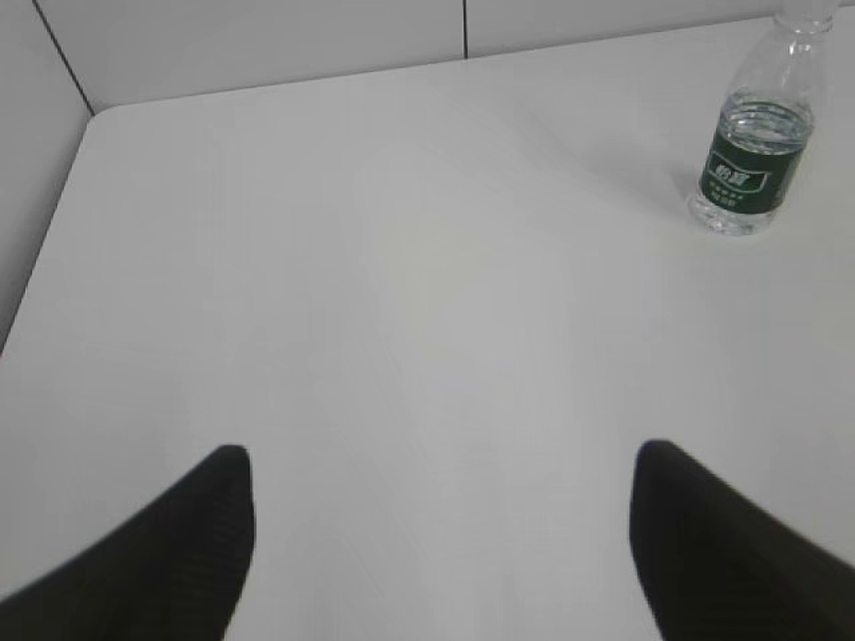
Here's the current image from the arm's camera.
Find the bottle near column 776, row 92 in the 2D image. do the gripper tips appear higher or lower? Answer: Lower.
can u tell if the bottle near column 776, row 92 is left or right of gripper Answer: Right.
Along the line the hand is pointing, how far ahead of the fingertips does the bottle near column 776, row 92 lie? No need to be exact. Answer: About 14 inches.
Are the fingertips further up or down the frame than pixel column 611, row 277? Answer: Down.
